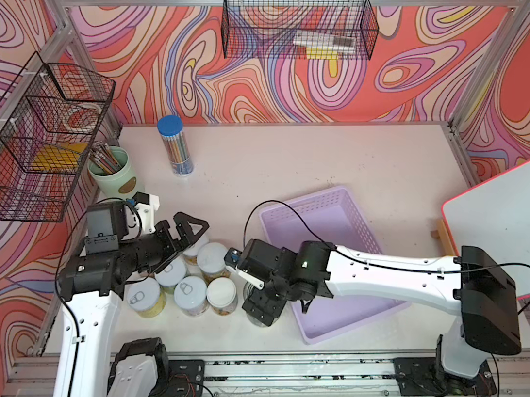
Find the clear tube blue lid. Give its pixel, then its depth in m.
(171, 127), 0.950 m
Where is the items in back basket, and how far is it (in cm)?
(319, 45), 92.2 cm
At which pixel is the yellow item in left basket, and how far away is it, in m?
(60, 157), 0.727 m
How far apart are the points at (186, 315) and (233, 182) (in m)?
0.392
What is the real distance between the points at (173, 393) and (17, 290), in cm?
41.4
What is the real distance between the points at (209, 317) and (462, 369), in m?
0.524
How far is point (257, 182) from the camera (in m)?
1.072
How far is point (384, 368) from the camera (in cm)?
79.1
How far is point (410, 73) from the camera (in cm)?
111.6
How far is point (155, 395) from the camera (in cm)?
71.9
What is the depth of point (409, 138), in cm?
126.6
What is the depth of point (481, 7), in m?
0.954
